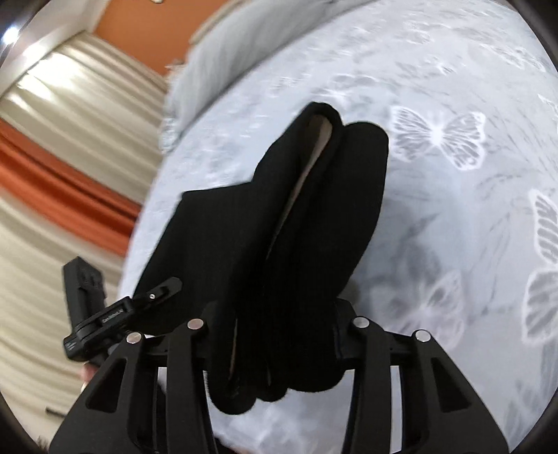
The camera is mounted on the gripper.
Along the viewing direction, how far away is the surface at (x=187, y=91), in cm? A rough figure will do.
80 centimeters
please estimate depth for the surface at (x=278, y=62)
Report lengths in cm. A rough figure will do.
57 centimeters
Work out whether the surface at (x=207, y=110) or the surface at (x=127, y=85) is the more distant one.
The surface at (x=127, y=85)
Compared with the surface at (x=380, y=228), is the surface at (x=119, y=206) closer to the camera? Yes or no?
No
